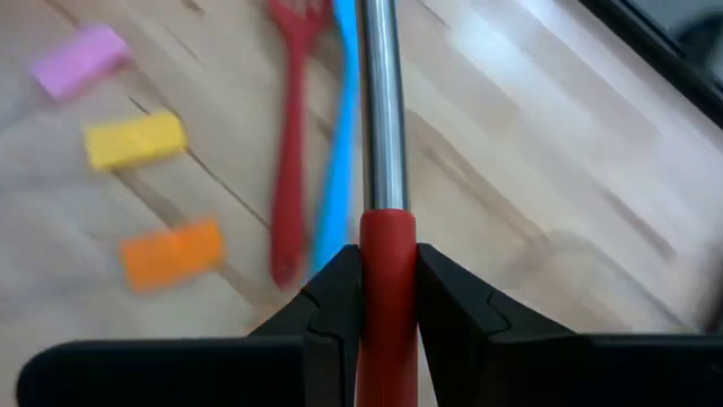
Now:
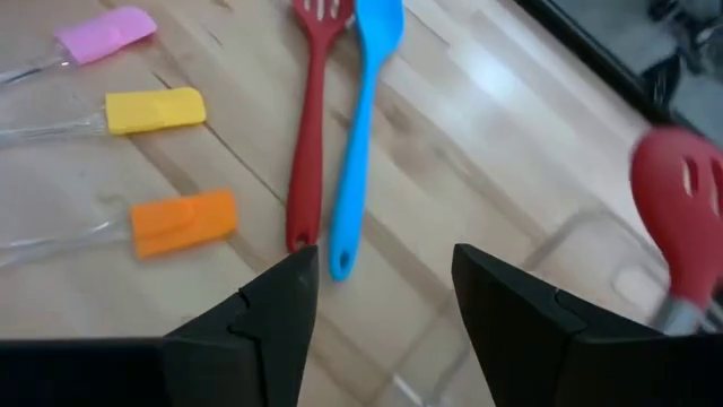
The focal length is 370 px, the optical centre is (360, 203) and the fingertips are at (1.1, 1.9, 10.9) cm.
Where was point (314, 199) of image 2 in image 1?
[296, 222]
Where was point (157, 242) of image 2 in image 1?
[148, 275]
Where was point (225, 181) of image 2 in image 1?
[208, 207]
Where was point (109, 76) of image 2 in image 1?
[87, 107]
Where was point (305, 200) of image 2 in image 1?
[287, 225]
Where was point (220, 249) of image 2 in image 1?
[208, 275]
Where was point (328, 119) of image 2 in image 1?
[309, 132]
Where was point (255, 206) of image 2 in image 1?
[240, 231]
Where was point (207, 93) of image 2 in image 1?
[185, 114]
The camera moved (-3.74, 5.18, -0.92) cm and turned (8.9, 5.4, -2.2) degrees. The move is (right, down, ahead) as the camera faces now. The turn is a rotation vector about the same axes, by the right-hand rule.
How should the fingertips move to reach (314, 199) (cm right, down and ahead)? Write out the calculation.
Match in image 1: (296, 222)
Lens distortion: small
Corrected for the turn = (296, 222) rotated by (-8.9, -5.4, 2.2) degrees = (256, 278)
Shift in y = 278 − 199 = 79 px
Pixels from centre = 278 − 203 = 75 px
Depth = (focal length × move down − pixels from centre × move ahead) ÷ shift = (370 × 5.18 − 75 × (-0.92)) ÷ 79 = (1916.6 − (-69)) ÷ 79 = 1985.6 ÷ 79 = 25.1 cm
Right of the camera = (x − centre x) × depth ÷ focal length = (314 − 360) × 25.1 ÷ 370 = -3.1 cm
Down from the camera = (y − centre y) × depth ÷ focal length = (199 − 203) × 25.1 ÷ 370 = -0.3 cm
Offset = (right, down, depth) − fingertips = (-3.1, -0.3, 25.1) − (1.1, 1.9, 10.9) = (-4.2, -2.2, 14.2) cm
Between the fingers? no
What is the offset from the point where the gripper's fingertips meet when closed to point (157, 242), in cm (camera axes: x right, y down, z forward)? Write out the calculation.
Match in image 1: (148, 275)
Lens distortion: small
Corrected for the turn = (148, 275) rotated by (-8.9, -5.4, 2.2) degrees = (84, 334)
Shift in y = 334 − 242 = 92 px
Pixels from centre = 334 − 203 = 131 px
Depth = (focal length × move down − pixels from centre × move ahead) ÷ shift = (370 × 5.18 − 131 × (-0.92)) ÷ 92 = (1916.6 − (-120.52)) ÷ 92 = 2037.12 ÷ 92 = 22.1 cm
Right of the camera = (x − centre x) × depth ÷ focal length = (157 − 360) × 22.1 ÷ 370 = -12.1 cm
Down from the camera = (y − centre y) × depth ÷ focal length = (242 − 203) × 22.1 ÷ 370 = 2.3 cm
Offset = (right, down, depth) − fingertips = (-12.1, 2.3, 22.1) − (1.1, 1.9, 10.9) = (-13.2, 0.4, 11.2) cm
Between the fingers? no
